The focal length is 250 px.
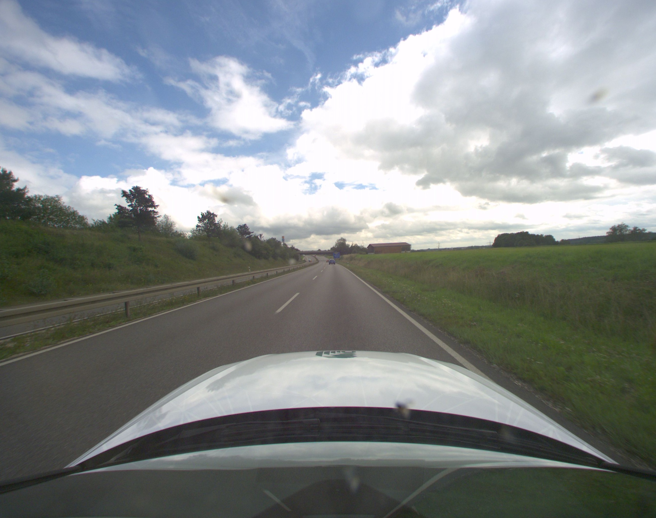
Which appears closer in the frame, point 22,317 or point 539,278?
point 22,317

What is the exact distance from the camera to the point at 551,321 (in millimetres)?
6044

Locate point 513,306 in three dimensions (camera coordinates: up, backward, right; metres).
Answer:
(-1.52, -7.65, 5.63)

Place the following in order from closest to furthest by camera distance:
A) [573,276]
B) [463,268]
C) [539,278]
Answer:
[573,276], [539,278], [463,268]

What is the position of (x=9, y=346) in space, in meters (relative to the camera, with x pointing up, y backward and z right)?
(-1.86, -5.17, -6.80)

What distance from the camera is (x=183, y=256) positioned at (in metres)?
38.4

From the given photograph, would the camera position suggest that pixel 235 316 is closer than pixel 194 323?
No

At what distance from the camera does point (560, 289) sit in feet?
23.1

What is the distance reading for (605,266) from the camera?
23.8ft

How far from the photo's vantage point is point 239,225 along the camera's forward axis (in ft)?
245

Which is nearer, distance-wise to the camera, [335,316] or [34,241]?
[335,316]

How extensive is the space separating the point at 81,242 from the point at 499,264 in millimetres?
36470

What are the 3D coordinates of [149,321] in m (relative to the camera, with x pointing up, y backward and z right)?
(-1.72, -6.66, -4.98)

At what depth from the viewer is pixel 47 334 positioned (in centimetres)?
578

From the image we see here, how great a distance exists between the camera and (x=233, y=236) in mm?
66264

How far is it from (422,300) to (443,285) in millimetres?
4655

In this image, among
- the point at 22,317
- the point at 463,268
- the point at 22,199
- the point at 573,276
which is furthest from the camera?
the point at 22,199

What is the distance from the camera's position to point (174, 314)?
24.4 ft

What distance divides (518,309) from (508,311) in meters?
0.27

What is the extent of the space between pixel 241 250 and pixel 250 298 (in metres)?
62.8

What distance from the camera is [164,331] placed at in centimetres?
558

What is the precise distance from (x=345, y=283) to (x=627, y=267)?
445 inches

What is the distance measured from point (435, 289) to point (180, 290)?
11.8m
